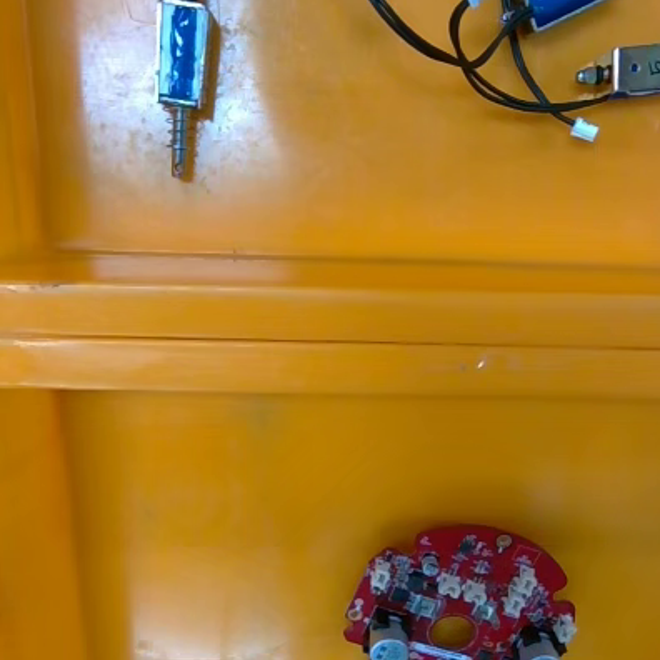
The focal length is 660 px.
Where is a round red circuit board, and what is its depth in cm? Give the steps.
Position in the image: (494, 585)
Opposite edges: (349, 624), (554, 598)
Size in the image = √((554 − 349)² + (624 − 598)²) = 207 px
Real size ≈ 8.5 cm
Distance = focal length × real size ÷ size in the image = 660 × 8.5 ÷ 207 = 27.1 cm
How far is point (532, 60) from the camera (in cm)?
22.2
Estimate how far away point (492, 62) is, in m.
0.222
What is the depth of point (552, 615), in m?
0.270
